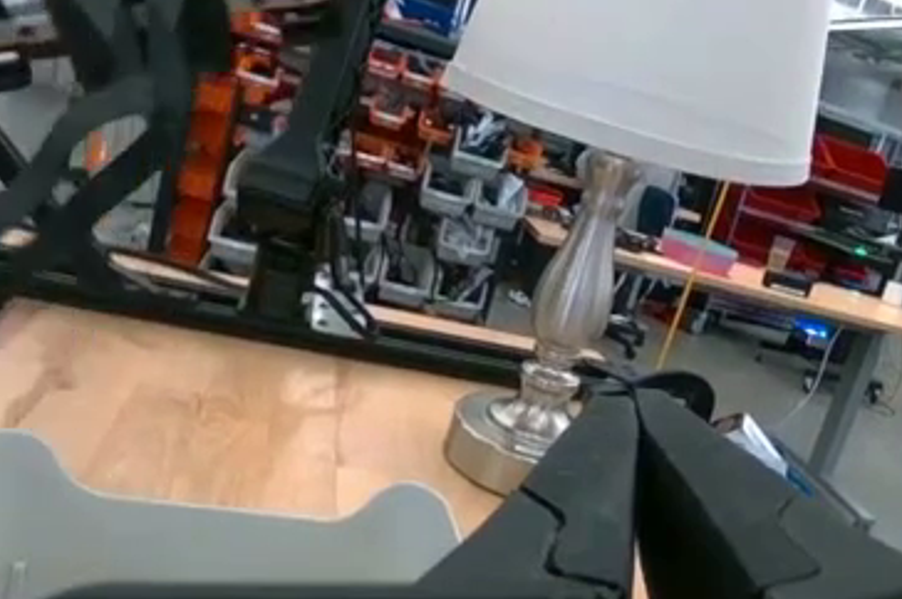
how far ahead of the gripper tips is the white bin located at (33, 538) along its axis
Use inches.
6.3 in in the pointing direction.
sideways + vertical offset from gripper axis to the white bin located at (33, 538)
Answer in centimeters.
It's 21.3 cm left and 14.7 cm down.
